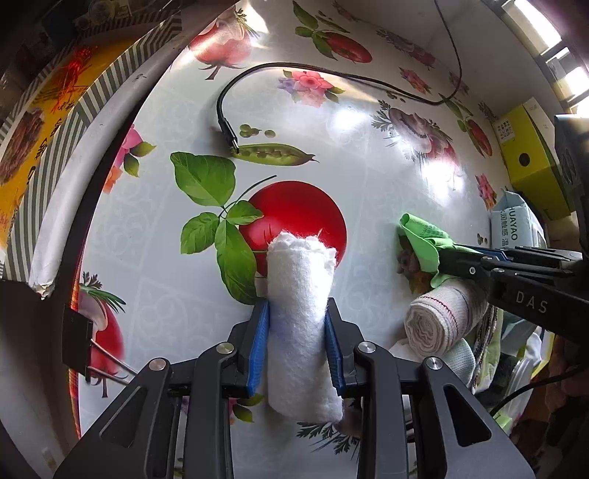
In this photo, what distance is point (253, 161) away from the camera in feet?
0.462

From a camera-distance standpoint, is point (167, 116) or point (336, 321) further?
point (167, 116)

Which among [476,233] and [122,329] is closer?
[122,329]

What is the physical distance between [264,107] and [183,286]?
0.140 metres

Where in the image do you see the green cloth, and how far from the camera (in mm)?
(423,238), 144 mm

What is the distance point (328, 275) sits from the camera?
0.376ft

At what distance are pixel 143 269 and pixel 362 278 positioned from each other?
140 mm

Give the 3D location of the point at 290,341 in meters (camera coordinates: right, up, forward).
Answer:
(-0.001, -0.046, 0.105)

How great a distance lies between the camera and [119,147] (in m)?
0.140

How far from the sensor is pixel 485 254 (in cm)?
11.1

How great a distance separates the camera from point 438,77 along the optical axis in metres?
0.239

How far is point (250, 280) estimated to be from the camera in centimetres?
13.0

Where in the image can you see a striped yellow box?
(44,110)

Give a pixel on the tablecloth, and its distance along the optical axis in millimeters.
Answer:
(350,177), 155 millimeters

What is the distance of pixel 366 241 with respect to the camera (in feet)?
0.491

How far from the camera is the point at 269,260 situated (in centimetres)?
11.8

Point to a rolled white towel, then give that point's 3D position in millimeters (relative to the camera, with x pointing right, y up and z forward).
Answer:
(300, 317), at (4, -34, 105)

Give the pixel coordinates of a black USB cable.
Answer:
[228,125]

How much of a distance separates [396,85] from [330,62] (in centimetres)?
8.5

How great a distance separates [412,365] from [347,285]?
7.7 centimetres

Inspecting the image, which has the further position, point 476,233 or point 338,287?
point 476,233

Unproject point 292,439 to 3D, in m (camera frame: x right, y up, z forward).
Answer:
(0.000, -0.135, 0.117)
